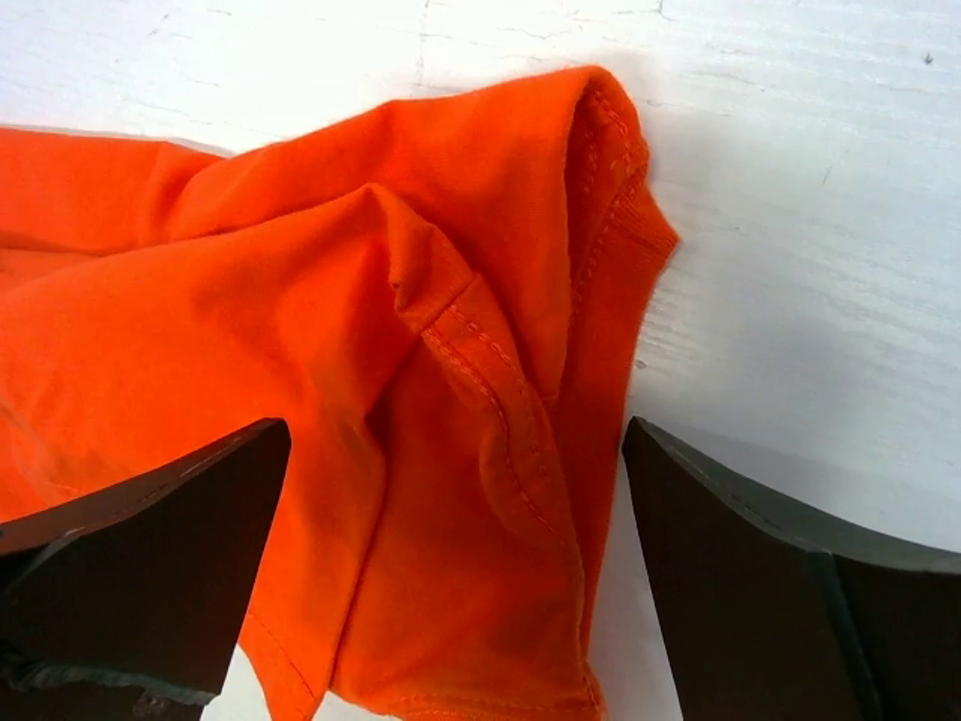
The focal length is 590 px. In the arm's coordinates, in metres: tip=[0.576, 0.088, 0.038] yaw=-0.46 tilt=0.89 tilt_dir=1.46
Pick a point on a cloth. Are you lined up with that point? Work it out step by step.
Cloth: at (412, 281)
Going straight down, the gripper lands at: (456, 434)
Error right in the picture: about 0.000 m
Error up in the picture: about 0.037 m
Picture right, in the arm's axes = (cos(yaw), sin(yaw)) = (cos(-0.46), sin(-0.46)) = (0.896, -0.444)
Picture up, in the arm's axes = (-sin(yaw), cos(yaw)) = (0.444, 0.896)
Move = error right * picture right + error up * picture up = 0.000 * (0.896, -0.444) + 0.037 * (0.444, 0.896) = (0.016, 0.033) m
Goal = tip + move = (0.576, 0.088) + (0.016, 0.033) = (0.592, 0.121) m
Length of the move = sqrt(0.016^2 + 0.033^2) = 0.037 m
Lined up (within 0.02 m)? 0.037 >= 0.02, so no
